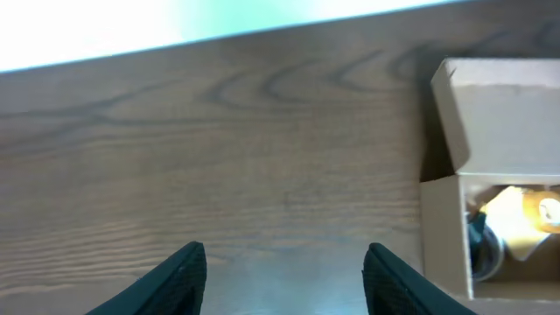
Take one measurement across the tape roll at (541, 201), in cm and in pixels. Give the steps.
Physical size ≈ 5.1 cm
Opposite edges: (541, 192), (541, 230)
Size in pixels = 230 - 192 = 38 px
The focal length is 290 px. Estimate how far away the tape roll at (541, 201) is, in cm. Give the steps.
Depth = focal length · physical size / size in pixels = 290 · 5.1 / 38 = 38.9 cm
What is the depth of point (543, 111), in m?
0.353
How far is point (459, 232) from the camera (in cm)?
31.3
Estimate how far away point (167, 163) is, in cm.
43.3
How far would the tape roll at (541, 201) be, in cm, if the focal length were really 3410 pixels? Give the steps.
Depth = focal length · physical size / size in pixels = 3410 · 5.1 / 38 = 457.7 cm
